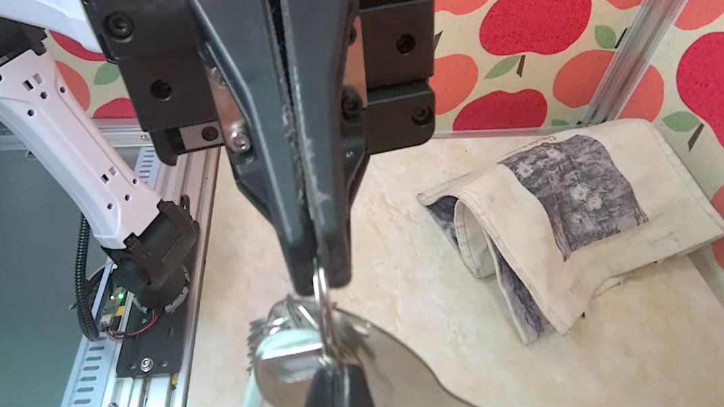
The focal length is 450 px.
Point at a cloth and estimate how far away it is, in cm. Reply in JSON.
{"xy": [588, 206], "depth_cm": 63.2}
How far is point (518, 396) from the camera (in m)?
0.529
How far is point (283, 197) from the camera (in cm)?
8.1
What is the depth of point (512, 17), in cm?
73.6
